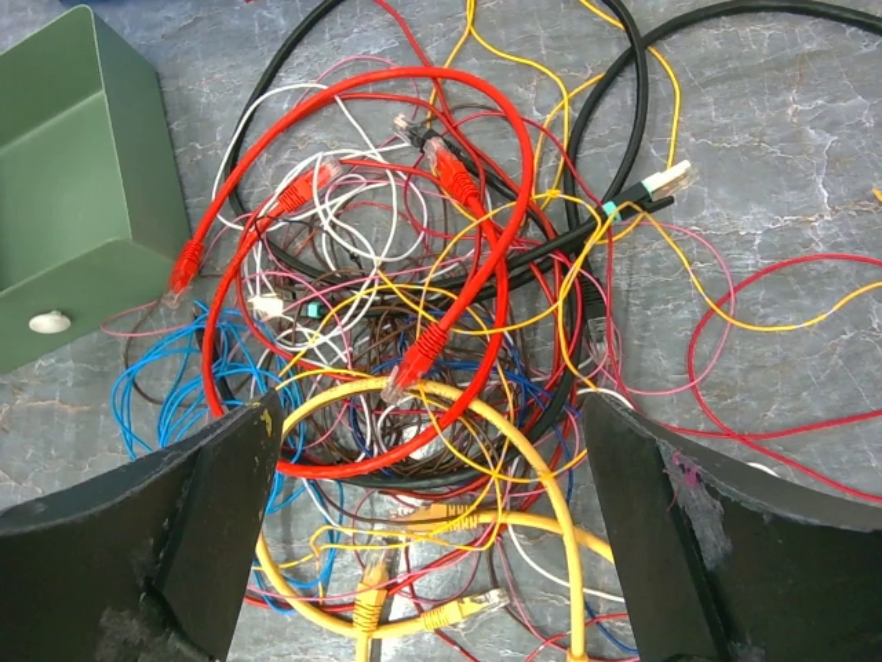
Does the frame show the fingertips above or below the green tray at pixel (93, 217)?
below

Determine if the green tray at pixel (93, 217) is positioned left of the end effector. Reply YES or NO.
YES

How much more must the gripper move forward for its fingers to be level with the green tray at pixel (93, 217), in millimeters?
242

